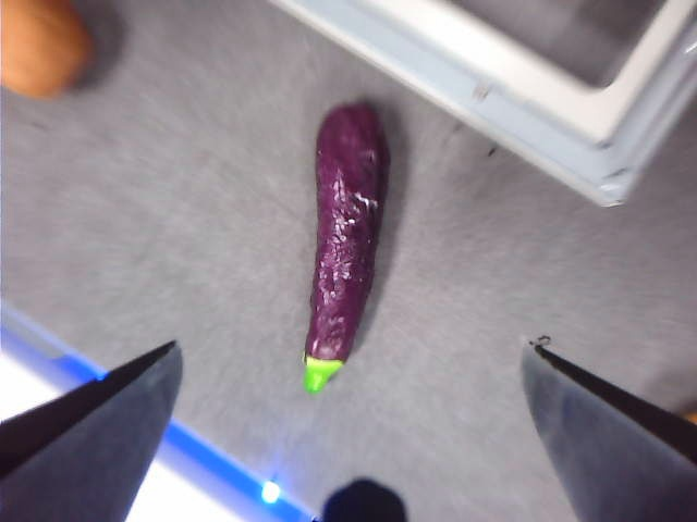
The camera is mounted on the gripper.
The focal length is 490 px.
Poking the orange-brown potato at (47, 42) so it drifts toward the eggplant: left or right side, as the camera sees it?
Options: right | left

left

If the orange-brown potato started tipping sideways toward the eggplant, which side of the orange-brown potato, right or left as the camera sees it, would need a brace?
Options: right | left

right

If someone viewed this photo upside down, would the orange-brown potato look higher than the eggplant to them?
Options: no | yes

no

